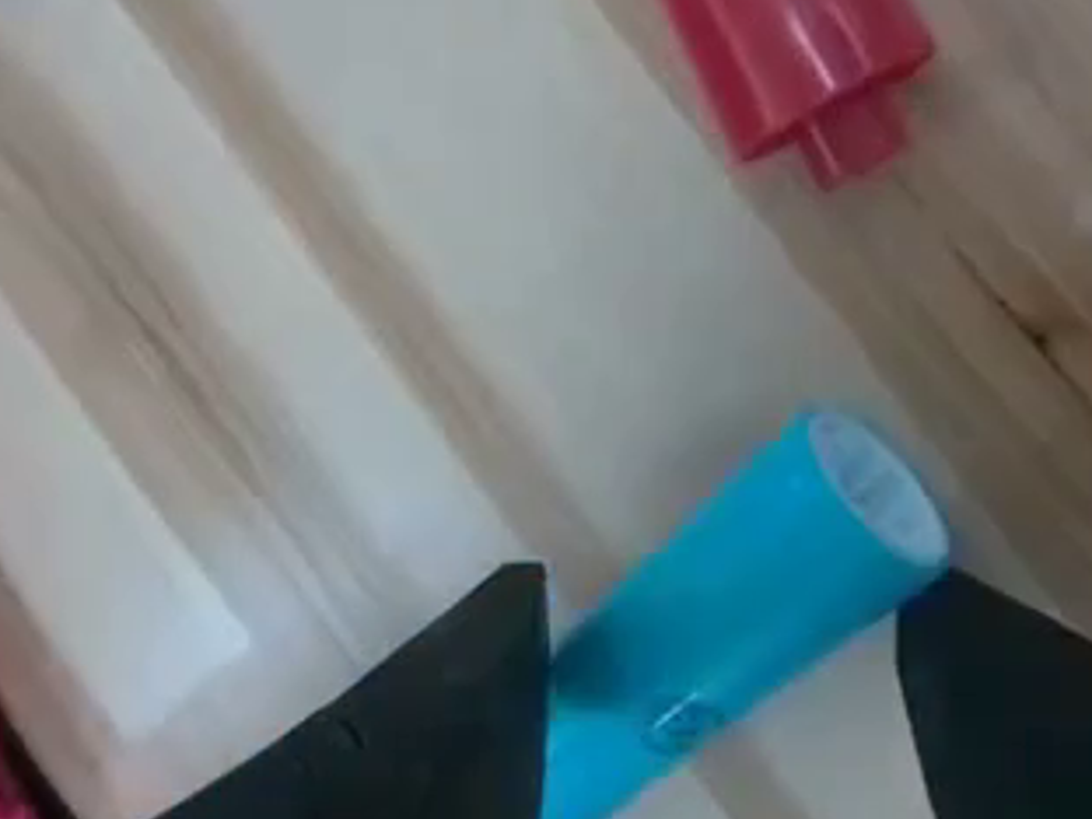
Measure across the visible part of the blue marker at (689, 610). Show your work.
Physical size ~ 1.7 cm
Edge pixels: (649, 556), (758, 702)
Size in pixels = sqrt((758 - 649)**2 + (702 - 556)**2) = 182 px
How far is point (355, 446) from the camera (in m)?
0.127
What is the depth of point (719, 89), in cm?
8.9
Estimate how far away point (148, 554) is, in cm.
14.5
